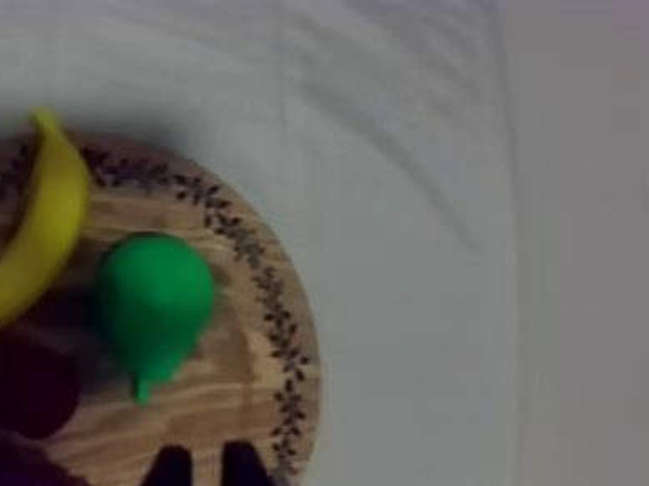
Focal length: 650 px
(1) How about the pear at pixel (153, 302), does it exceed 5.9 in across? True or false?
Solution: false
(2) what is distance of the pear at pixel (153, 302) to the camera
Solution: about 13.2 in
